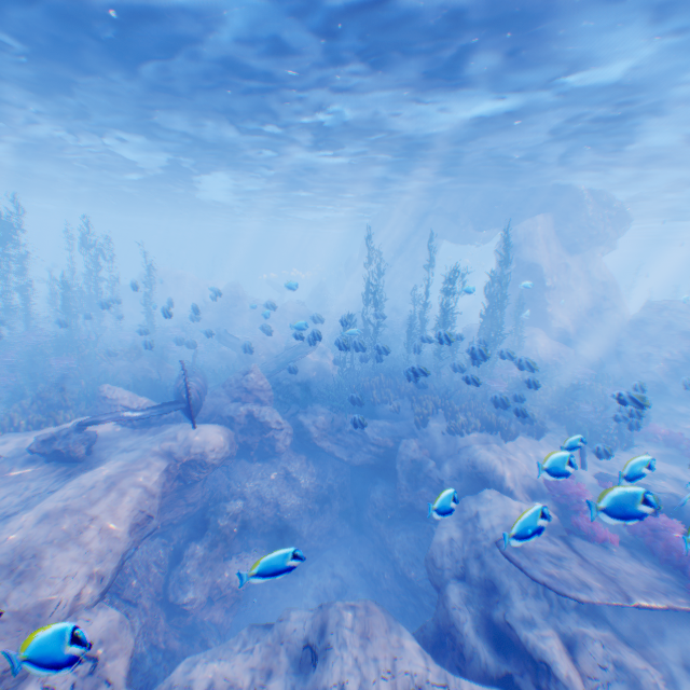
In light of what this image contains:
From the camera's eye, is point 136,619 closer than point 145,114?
Yes

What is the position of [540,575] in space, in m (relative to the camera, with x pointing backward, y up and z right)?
(-6.25, -4.17, 3.54)

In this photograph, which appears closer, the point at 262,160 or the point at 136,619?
the point at 136,619

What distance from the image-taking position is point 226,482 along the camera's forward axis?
12328mm

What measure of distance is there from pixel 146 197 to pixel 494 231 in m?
36.2

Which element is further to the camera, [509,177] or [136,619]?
[509,177]

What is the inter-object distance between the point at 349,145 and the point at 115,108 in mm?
10929

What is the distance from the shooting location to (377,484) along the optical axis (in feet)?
44.7

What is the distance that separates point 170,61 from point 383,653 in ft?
57.1

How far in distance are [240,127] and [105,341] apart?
1447 centimetres

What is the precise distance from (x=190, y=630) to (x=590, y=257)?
29860 millimetres

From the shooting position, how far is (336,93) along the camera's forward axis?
43.0 feet

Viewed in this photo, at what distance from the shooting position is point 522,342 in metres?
21.2

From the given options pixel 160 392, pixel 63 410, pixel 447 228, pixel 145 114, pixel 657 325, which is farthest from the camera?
pixel 447 228

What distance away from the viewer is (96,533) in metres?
7.25

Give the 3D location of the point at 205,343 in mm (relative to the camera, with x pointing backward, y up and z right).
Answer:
(-25750, 121, -10421)

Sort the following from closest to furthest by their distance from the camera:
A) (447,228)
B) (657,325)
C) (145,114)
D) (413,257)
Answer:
(145,114) < (657,325) < (447,228) < (413,257)

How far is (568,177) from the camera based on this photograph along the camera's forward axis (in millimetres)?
21688

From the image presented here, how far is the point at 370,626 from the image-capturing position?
668 centimetres

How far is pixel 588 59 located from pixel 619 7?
7.05 feet

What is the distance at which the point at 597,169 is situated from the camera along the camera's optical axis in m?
20.0

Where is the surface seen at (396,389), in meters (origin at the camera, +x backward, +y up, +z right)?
(-16.47, -2.14, 2.44)

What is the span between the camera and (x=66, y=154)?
2305 cm
